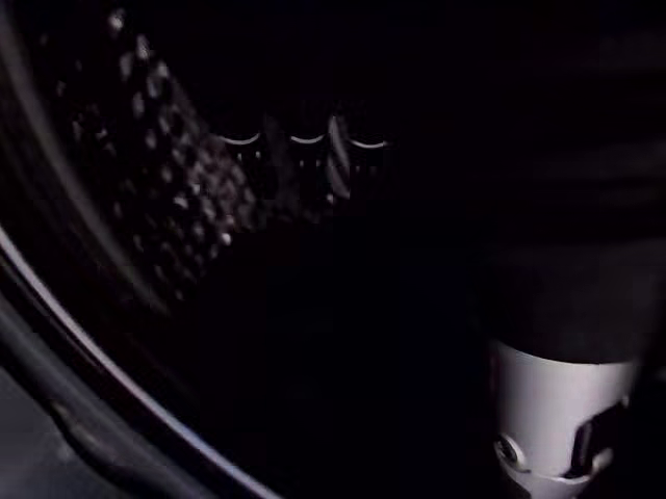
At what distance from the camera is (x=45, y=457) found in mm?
88

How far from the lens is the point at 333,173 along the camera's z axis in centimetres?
8.4

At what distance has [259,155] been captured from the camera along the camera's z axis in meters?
0.087

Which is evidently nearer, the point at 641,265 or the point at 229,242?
the point at 641,265

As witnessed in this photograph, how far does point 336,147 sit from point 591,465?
8.1 centimetres

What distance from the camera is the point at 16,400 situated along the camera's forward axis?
3.36 inches

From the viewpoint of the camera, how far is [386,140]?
6.4 cm

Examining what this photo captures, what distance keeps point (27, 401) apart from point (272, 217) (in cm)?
8.5

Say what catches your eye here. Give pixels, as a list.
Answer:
- dark perforated drum (156, 199)

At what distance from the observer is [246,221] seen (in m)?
0.104

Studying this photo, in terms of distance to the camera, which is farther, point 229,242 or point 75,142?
point 229,242

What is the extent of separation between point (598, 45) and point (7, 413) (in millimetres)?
153

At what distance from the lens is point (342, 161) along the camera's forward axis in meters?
0.080

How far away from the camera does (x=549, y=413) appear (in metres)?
0.054

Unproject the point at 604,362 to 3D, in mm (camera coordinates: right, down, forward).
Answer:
(42, 16, 50)

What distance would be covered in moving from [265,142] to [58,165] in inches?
1.71

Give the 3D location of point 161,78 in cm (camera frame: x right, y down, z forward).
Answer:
(-4.5, -4.6, 7.9)

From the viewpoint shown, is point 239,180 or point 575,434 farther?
point 239,180
